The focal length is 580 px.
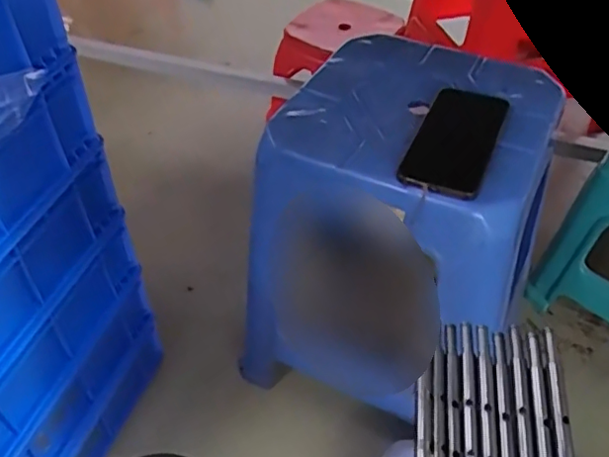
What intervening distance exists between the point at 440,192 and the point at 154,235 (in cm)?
83.8

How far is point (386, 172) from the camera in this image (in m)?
0.536

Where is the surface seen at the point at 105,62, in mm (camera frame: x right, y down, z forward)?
(-393, -327, 1136)

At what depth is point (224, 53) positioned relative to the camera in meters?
1.371

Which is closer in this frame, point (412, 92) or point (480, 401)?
point (480, 401)

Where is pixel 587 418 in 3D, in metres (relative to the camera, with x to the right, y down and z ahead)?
(0.394, 0.265, 0.801)

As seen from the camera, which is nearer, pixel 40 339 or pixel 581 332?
pixel 40 339

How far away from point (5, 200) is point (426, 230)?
1.243 feet

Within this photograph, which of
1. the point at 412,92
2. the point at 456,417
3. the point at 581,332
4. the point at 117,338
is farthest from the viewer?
the point at 581,332

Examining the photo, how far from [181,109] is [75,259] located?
26.29 inches

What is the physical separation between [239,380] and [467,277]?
444 millimetres

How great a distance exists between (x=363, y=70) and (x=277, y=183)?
0.178 meters

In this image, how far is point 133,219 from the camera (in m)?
1.191

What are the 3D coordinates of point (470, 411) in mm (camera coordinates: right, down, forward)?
(78, 86, 272)

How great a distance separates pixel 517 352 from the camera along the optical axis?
28.6cm

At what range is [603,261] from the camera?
41.10 inches

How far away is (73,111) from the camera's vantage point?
1.813ft

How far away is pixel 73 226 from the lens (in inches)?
23.20

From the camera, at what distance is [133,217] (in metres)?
1.189

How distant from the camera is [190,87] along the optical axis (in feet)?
3.896

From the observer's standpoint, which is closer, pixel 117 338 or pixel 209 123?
pixel 117 338

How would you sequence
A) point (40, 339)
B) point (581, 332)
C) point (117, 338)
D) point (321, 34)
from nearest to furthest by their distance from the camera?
point (40, 339) < point (117, 338) < point (581, 332) < point (321, 34)

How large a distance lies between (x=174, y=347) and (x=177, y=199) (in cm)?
38.1
